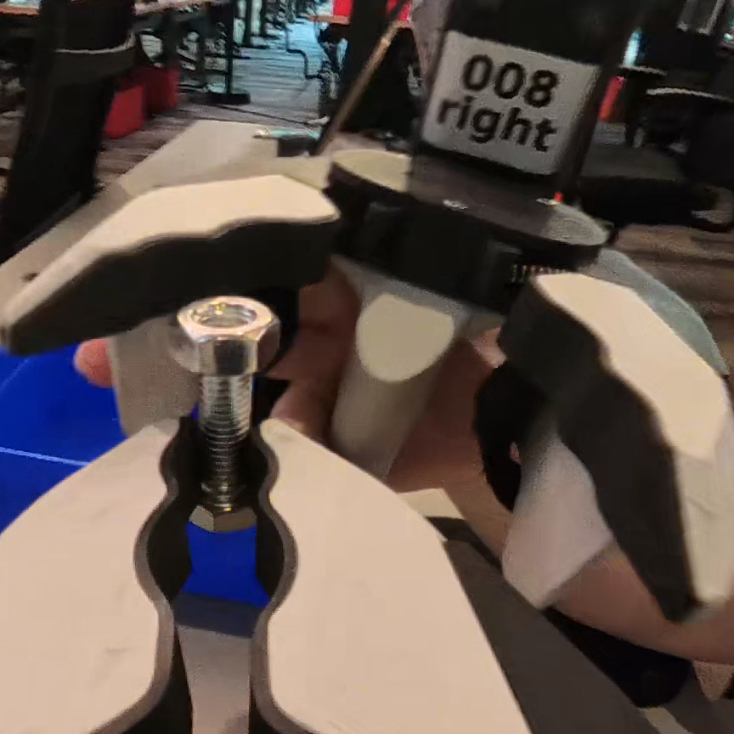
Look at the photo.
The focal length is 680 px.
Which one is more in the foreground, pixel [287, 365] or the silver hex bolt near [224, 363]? The silver hex bolt near [224, 363].
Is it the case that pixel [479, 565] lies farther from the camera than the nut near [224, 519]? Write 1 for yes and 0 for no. 0
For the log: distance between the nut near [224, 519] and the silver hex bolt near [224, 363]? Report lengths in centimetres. 3 cm.
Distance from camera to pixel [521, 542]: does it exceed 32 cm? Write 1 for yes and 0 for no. 0
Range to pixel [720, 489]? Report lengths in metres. 0.10 m.
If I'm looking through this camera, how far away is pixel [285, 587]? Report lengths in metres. 0.08 m.
